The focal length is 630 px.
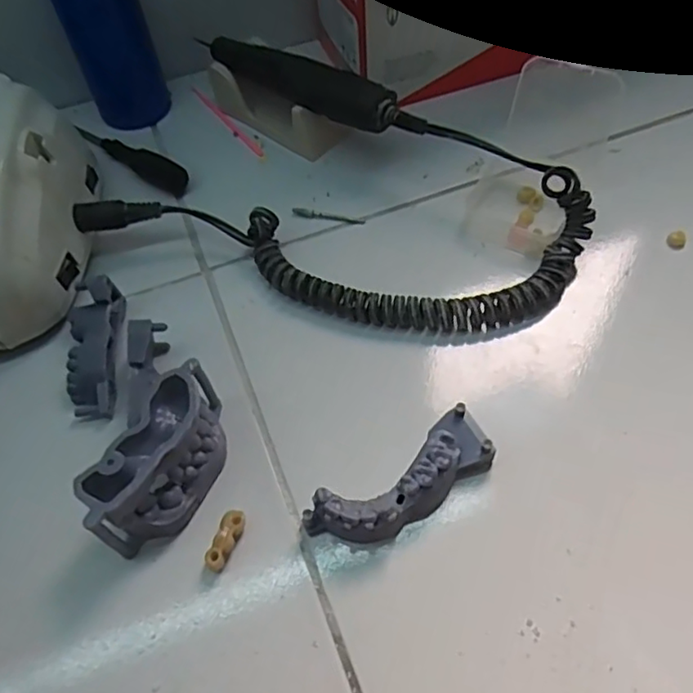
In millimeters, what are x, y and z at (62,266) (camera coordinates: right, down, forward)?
(-150, -42, 333)

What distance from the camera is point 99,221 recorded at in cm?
34.7

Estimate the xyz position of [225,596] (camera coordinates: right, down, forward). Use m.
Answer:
(-0.051, 0.105, 0.265)

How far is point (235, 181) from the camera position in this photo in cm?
39.9

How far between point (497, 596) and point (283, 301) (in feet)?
0.59

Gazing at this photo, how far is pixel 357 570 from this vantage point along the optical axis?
0.27 m

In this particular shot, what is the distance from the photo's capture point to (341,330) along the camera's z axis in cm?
33.3

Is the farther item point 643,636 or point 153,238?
point 153,238

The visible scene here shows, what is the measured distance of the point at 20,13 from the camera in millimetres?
496

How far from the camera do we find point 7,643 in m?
0.26

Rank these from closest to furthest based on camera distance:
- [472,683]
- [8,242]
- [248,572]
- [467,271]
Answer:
1. [472,683]
2. [248,572]
3. [8,242]
4. [467,271]

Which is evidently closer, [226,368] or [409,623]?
[409,623]

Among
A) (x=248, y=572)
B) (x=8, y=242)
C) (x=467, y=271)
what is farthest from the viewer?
(x=467, y=271)

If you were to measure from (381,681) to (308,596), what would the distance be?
43mm

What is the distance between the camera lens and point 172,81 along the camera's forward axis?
452mm

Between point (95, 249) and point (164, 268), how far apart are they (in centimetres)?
4.5

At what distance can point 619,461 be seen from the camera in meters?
0.28

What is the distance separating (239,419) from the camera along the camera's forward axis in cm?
30.8

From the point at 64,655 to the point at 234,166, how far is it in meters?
0.29

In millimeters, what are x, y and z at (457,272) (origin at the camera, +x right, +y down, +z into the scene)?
(62, -41, 351)

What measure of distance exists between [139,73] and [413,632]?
1.209ft

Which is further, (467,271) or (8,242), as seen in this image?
(467,271)

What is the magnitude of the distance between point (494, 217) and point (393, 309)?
0.308 ft
